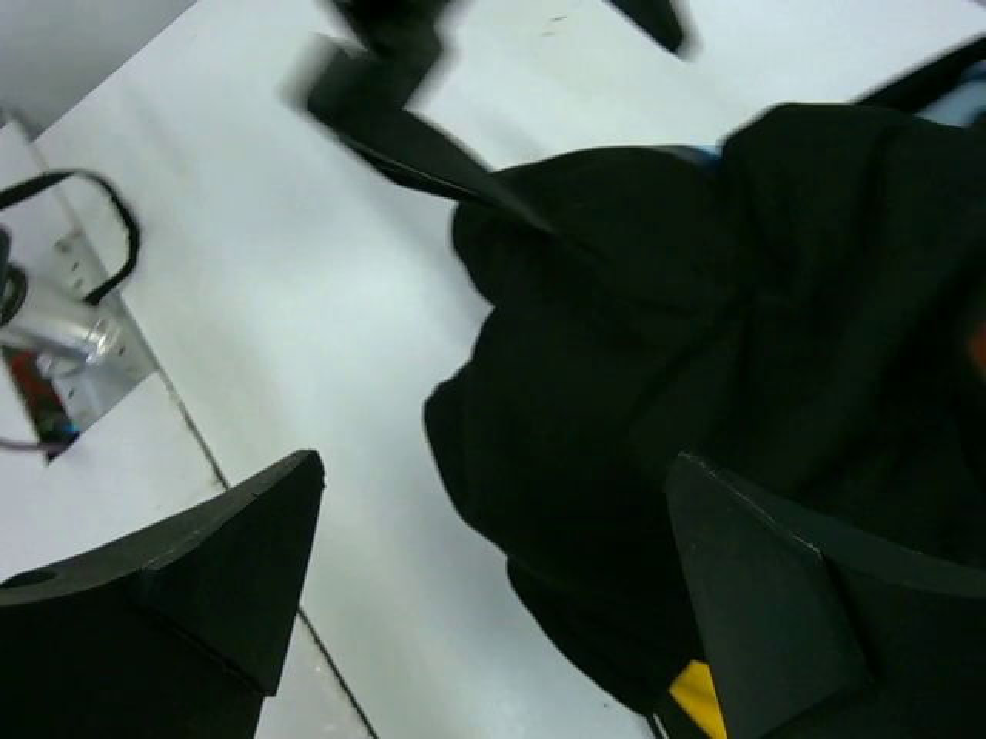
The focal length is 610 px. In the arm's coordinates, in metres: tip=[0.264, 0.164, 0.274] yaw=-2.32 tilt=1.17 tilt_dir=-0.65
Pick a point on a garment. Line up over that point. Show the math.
Garment: pixel (747, 314)
Spot straight below the gripper: (594, 530)
Offset right in the picture ≈ 0.083 m
Offset up in the picture ≈ 0.075 m
Picture right, in the arm's axes = (cos(yaw), sin(yaw)) = (cos(-2.32), sin(-2.32)) = (-0.681, -0.732)
Picture up, in the arm's axes = (-sin(yaw), cos(yaw)) = (0.732, -0.681)
Move = offset right × picture right + offset up × picture up = 0.083 × (-0.681, -0.732) + 0.075 × (0.732, -0.681) = (-0.002, -0.112) m
Goal = tip + move = (0.264, 0.164) + (-0.002, -0.112) = (0.262, 0.052) m
Distance to move = √((-0.002)² + (-0.112)²) = 0.112 m
Already lined up (within 0.02 m)? 0.112 ≥ 0.02, so no
